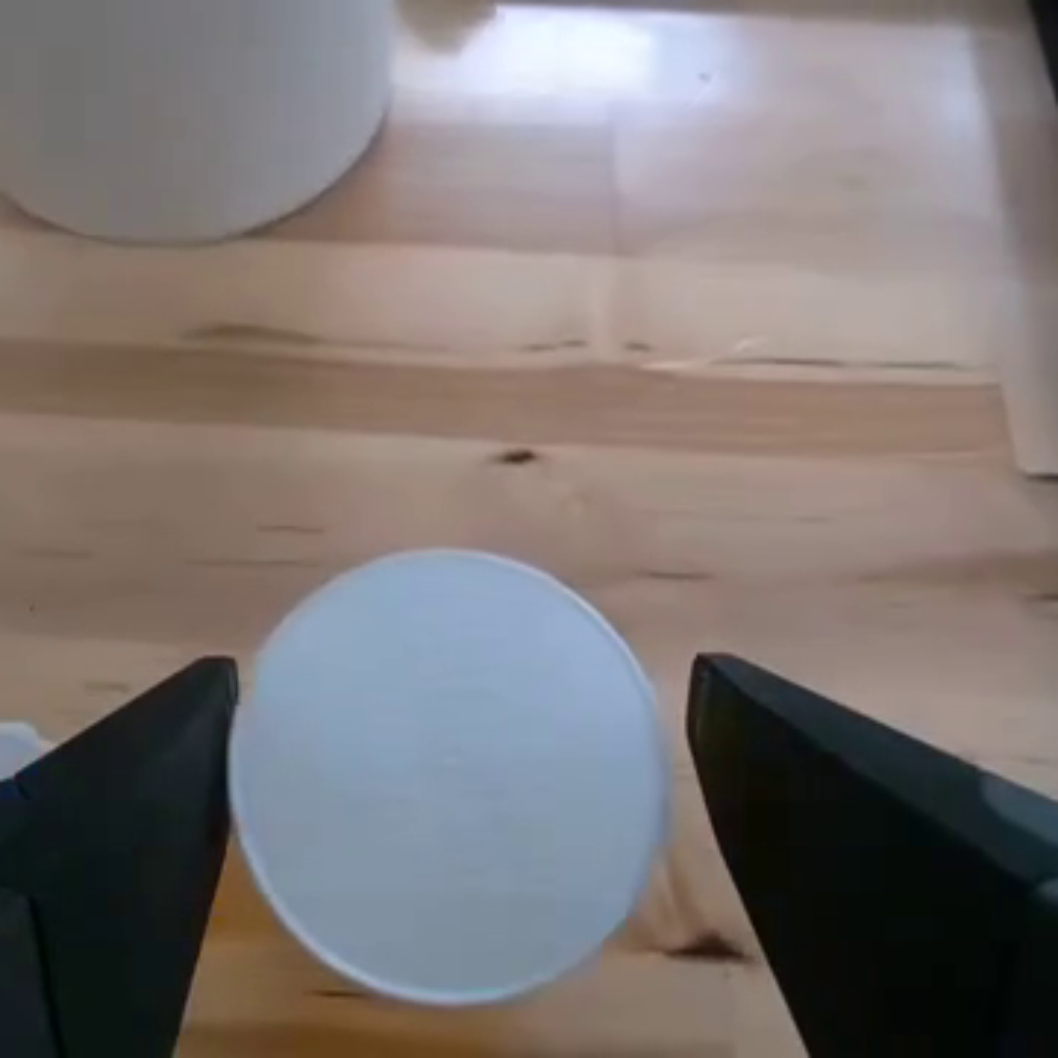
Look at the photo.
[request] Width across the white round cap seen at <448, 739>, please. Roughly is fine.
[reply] 4 centimeters
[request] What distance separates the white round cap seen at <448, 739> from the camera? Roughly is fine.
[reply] 9 centimeters
